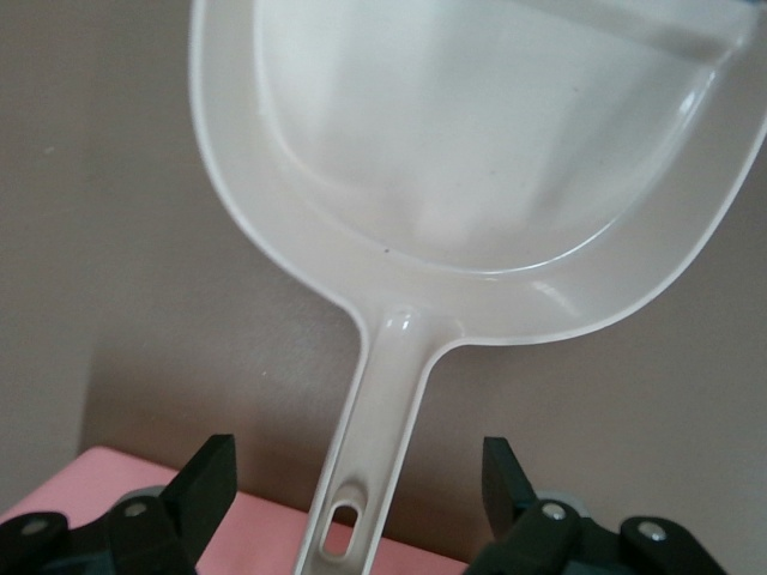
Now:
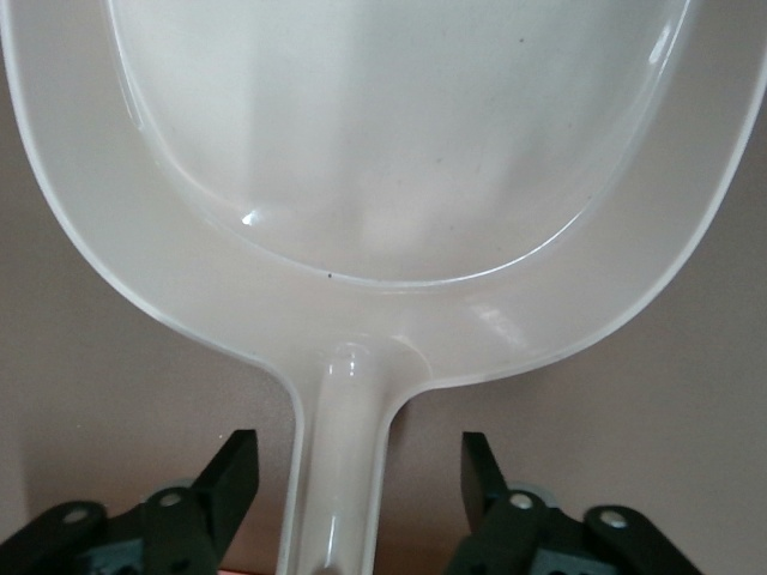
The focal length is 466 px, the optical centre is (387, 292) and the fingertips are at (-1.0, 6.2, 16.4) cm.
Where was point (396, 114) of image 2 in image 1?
[463, 130]
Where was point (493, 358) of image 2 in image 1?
[516, 329]
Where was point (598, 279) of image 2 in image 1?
[607, 285]
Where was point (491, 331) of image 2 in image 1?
[515, 310]
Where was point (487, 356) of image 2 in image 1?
[511, 327]
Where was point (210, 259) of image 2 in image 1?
[299, 220]
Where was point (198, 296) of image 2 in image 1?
[293, 246]
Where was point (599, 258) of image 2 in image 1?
[610, 269]
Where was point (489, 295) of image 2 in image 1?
[515, 286]
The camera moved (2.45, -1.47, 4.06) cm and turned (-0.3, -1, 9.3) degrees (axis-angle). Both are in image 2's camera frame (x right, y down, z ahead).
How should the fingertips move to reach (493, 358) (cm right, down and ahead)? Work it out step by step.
Match in image 1: (516, 329)
Lens distortion: small
Without the rotation = (516, 329) rotated by (0.3, 1, -9.3) degrees = (529, 305)
Disparity in y = 305 − 358 = -53 px
Pixels from centre = 305 − 292 = 13 px
Depth = (focal length × move down − pixels from centre × move ahead) ÷ disparity = (466 × (-1.47) − 13 × 4.06) ÷ (-53) = (-685.02 − 52.78) ÷ (-53) = -737.8 ÷ (-53) = 13.9 cm
Right of the camera = (x − centre x) × depth ÷ focal length = (493 − 387) × 13.9 ÷ 466 = 3.2 cm
Down from the camera = (y − centre y) × depth ÷ focal length = (358 − 292) × 13.9 ÷ 466 = 2.0 cm
From the fingertips = (right, down, depth) − fingertips = (3.2, 2.0, 13.9) − (-1.0, 6.2, 16.4) = (4.2, -4.2, -2.5) cm
Between the fingers? no
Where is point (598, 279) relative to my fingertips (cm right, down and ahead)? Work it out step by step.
Match in image 1: (607, 285)
Lens distortion: small
Without the rotation = (607, 285) rotated by (0.3, 1, -9.3) degrees = (613, 246)
Disparity in y = 246 − 279 = -33 px
Pixels from centre = 246 − 292 = -46 px
Depth = (focal length × move down − pixels from centre × move ahead) ÷ disparity = (466 × (-1.47) − (-46) × 4.06) ÷ (-33) = (-685.02 − (-186.76)) ÷ (-33) = -498.26 ÷ (-33) = 15.1 cm
Right of the camera = (x − centre x) × depth ÷ focal length = (598 − 387) × 15.1 ÷ 466 = 6.8 cm
Down from the camera = (y − centre y) × depth ÷ focal length = (279 − 292) × 15.1 ÷ 466 = -0.4 cm
From the fingertips = (right, down, depth) − fingertips = (6.8, -0.4, 15.1) − (-1.0, 6.2, 16.4) = (7.8, -6.6, -1.3) cm
Between the fingers? no
